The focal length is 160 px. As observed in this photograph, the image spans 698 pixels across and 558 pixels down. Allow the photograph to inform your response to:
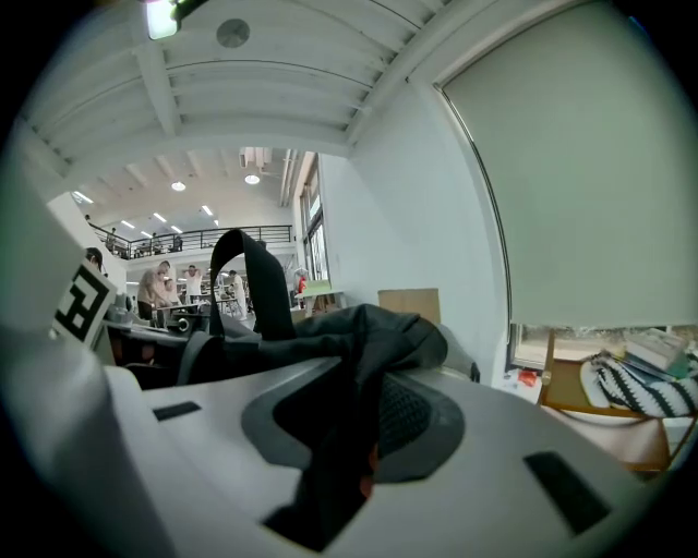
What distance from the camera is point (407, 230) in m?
1.169

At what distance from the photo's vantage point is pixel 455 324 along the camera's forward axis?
2.925ft

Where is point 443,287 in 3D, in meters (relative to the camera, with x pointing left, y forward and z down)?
(-0.553, 0.953, 0.040)

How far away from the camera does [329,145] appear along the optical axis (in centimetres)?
151.6

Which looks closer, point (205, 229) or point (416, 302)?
point (416, 302)

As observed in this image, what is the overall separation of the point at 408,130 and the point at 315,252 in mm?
3887

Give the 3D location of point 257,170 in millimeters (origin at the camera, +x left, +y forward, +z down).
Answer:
(3392, 4734, -3903)

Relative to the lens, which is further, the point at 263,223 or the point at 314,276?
the point at 263,223

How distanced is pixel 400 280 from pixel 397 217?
505 mm

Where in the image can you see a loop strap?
[256,287]

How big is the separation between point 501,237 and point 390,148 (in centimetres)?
108.8

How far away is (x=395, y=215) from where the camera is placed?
1.254m

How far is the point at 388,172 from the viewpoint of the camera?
123.9 centimetres

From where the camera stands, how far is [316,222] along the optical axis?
161.57 inches

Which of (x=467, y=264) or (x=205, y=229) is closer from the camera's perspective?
(x=467, y=264)

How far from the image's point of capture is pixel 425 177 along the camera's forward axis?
3.087 feet

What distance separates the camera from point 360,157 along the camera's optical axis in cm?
156.3

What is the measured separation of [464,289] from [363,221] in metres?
1.197
